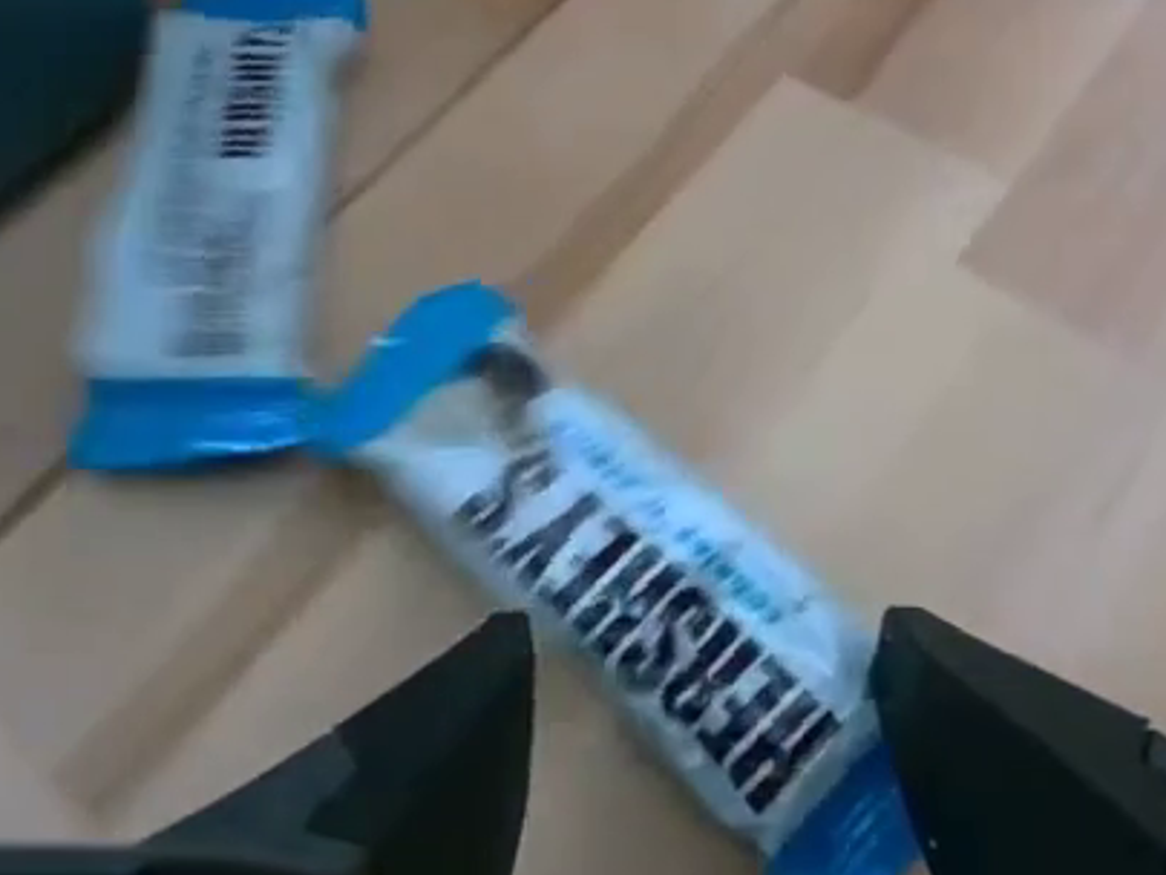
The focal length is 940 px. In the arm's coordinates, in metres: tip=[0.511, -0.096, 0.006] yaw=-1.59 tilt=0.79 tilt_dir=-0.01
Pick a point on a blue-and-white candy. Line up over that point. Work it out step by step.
Blue-and-white candy: pixel (649, 640)
Where the gripper would land: (713, 652)
Offset right in the image: about -0.007 m
Offset up in the image: about 0.001 m
Image right, in the arm's axes = (cos(yaw), sin(yaw)) = (cos(-1.59), sin(-1.59)) = (-0.019, -1.000)
Image up, in the arm's axes = (-sin(yaw), cos(yaw)) = (1.000, -0.019)
Move = offset right * image right + offset up * image up = -0.007 * (-0.019, -1.000) + 0.001 * (1.000, -0.019) = (0.001, 0.007) m
Goal = tip + move = (0.511, -0.096) + (0.001, 0.007) = (0.512, -0.089) m
Distance to move = sqrt(0.001^2 + 0.007^2) = 0.007 m
Lined up already (within 0.02 m)? 0.007 < 0.02, so yes
